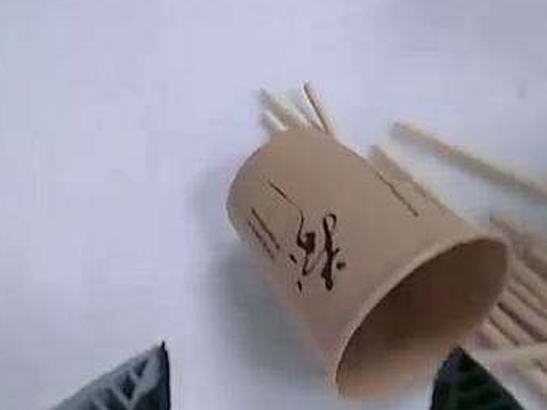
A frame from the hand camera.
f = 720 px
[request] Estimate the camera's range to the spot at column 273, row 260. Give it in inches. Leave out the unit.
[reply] 9.4
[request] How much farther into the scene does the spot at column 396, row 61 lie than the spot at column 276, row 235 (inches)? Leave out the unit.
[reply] 3.3
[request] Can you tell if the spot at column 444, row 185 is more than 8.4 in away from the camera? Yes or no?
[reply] Yes
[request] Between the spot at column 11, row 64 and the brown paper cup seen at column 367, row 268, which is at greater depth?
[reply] spot at column 11, row 64
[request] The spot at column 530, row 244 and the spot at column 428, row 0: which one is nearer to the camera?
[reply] spot at column 530, row 244
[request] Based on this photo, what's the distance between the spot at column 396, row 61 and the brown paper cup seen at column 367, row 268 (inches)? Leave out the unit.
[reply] 5.6
